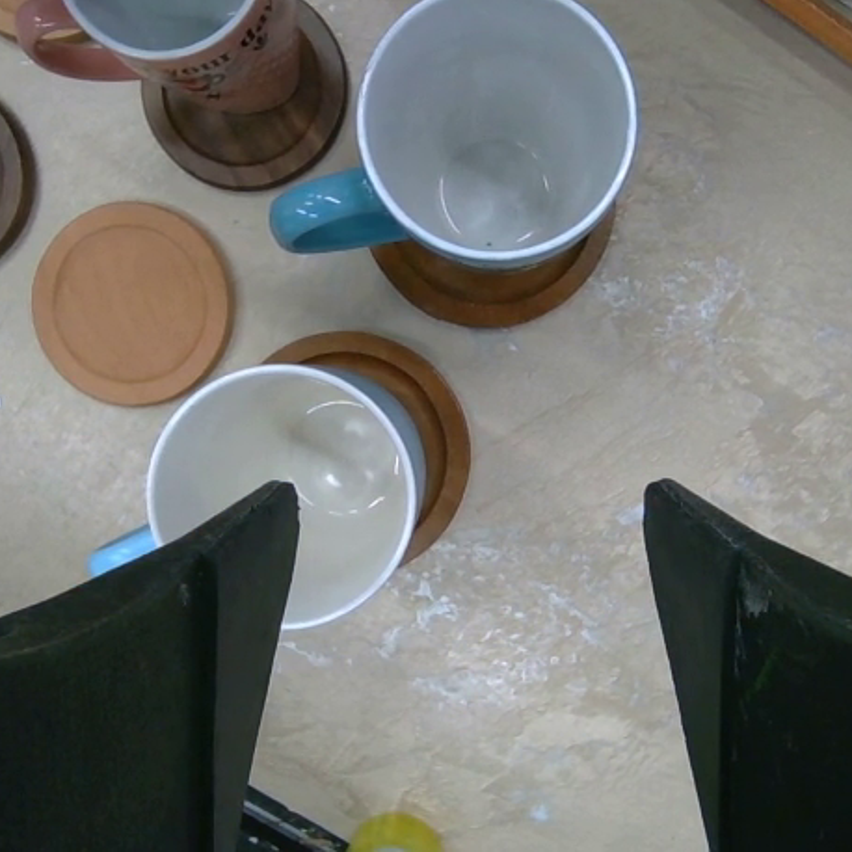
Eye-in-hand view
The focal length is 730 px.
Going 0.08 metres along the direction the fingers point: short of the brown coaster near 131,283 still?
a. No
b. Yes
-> b
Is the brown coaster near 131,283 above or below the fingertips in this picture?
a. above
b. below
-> a
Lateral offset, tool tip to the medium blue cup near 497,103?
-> 0.010 metres to the right
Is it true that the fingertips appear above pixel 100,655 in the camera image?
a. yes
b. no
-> a
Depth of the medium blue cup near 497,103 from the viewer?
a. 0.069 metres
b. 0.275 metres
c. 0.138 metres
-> b
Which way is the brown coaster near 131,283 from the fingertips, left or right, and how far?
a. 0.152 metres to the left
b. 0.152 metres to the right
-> a
